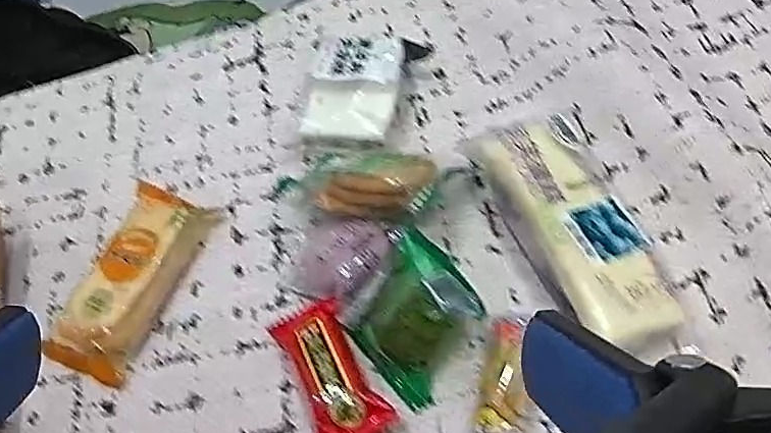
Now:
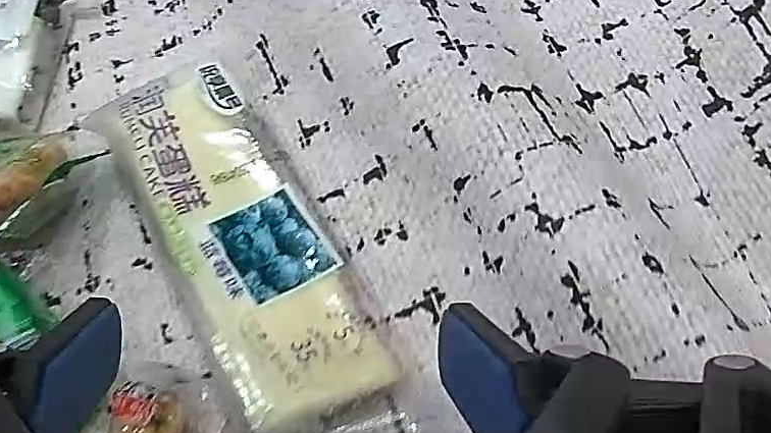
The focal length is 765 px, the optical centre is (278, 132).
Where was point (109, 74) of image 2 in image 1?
[452, 120]
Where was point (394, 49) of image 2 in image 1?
[678, 118]
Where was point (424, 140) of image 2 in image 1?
[699, 174]
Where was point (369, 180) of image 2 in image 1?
[657, 202]
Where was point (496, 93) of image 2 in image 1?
[743, 149]
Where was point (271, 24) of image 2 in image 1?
[584, 97]
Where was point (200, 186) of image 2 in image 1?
[559, 189]
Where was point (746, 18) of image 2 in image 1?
out of view
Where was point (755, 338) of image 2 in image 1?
out of view
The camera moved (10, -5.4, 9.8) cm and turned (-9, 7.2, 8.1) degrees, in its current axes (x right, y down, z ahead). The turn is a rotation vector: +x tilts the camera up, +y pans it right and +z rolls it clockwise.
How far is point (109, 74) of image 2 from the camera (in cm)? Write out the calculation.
In image 1: (452, 120)
Lens distortion: small
Corrected for the turn = (452, 120) rotated by (9, -7.2, -8.1) degrees = (344, -18)
Disparity in x = 344 - 109 = 235 px
Pixels from centre = 344 - 278 = 66 px
Depth = (focal length * move right - pixels from centre * move ahead) / disparity = (765 * 10 - 66 * 9.8) / 235 = (7650 - 646.8) / 235 = 7003.2 / 235 = 29.8 cm
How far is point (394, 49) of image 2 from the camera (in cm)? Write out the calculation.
In image 1: (678, 118)
Lens distortion: too large to triangulate
Depth by eye ~ 22.8 cm
